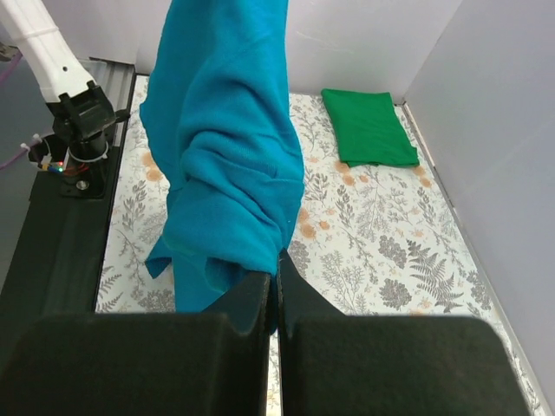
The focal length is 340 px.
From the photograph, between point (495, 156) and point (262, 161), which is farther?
point (495, 156)

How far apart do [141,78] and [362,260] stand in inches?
25.26

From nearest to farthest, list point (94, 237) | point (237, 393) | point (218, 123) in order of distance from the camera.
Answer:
point (237, 393), point (218, 123), point (94, 237)

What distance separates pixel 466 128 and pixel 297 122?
1.271 feet

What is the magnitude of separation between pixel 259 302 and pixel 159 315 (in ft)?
0.18

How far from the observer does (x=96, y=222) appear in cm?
56.2

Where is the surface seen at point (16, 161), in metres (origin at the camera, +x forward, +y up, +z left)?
(0.590, 0.088, 0.459)

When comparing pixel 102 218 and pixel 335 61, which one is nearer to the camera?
pixel 102 218

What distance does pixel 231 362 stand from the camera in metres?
0.04

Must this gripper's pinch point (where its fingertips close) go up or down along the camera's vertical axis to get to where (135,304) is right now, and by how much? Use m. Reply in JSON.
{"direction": "down", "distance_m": 0.119}

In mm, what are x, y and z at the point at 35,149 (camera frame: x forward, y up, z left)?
(582, 108, 418)

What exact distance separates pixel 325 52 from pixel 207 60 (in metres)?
0.78

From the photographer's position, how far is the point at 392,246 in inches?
26.58

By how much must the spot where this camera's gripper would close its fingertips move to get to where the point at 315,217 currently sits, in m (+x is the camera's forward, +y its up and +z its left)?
(0.522, 0.009, -0.075)

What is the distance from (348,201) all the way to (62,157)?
546mm

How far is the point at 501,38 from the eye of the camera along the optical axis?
2.268 feet

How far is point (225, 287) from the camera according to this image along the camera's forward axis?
12.5cm

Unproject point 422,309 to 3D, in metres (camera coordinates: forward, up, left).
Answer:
(0.610, -0.177, -0.261)

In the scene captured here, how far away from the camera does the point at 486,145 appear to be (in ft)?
2.37

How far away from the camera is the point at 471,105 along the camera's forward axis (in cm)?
76.2

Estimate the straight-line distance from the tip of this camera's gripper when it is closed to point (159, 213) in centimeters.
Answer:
49.4

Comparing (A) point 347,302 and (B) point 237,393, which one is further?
(A) point 347,302

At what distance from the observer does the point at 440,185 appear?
2.680 ft

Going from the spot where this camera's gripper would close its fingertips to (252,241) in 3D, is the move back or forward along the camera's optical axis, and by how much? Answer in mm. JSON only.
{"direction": "back", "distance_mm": 30}

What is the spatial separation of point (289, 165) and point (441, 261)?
64.8 centimetres

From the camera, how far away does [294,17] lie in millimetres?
755

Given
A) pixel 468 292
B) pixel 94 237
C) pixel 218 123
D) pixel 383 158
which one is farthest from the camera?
pixel 383 158
